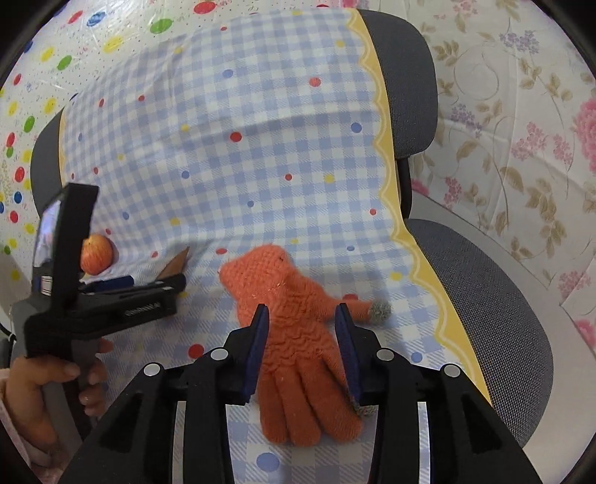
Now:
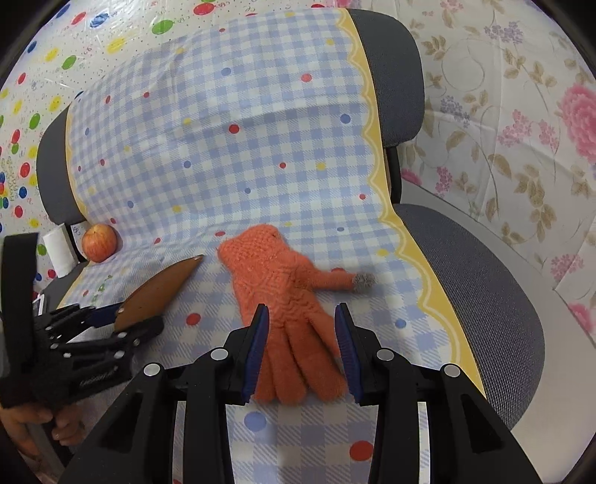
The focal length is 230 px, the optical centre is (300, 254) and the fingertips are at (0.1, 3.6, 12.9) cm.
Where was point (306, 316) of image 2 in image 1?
[319, 353]
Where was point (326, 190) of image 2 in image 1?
[334, 204]
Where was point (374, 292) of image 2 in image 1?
[390, 323]
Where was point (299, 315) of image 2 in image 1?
[312, 351]
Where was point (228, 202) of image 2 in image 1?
[230, 215]
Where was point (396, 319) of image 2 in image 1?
[412, 352]
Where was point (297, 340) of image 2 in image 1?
[310, 380]
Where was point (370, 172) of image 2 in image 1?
[381, 186]
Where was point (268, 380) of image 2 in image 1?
[281, 421]
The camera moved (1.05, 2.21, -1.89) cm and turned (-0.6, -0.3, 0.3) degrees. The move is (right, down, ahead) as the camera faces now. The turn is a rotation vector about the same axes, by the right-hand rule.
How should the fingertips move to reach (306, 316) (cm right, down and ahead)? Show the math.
Match in image 1: (319, 353)
Lens distortion: too large to triangulate
Depth ≈ 17.6 cm
Right of the camera ≈ 0.4 cm
Down from the camera ≈ 4.9 cm
From the fingertips = (right, down, depth) - fingertips = (0.4, 4.9, 17.6) - (0.1, 3.6, 12.9) = (0.3, 1.3, 4.7) cm
Between the fingers? no
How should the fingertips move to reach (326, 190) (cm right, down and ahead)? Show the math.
Match in image 1: (334, 204)
Lens distortion: too large to triangulate
Depth ≈ 32.8 cm
Right of the camera ≈ 3.8 cm
Down from the camera ≈ -9.4 cm
From the fingertips = (right, down, depth) - fingertips = (3.8, -9.4, 32.8) - (0.1, 3.6, 12.9) = (3.7, -13.0, 19.9) cm
Between the fingers? no
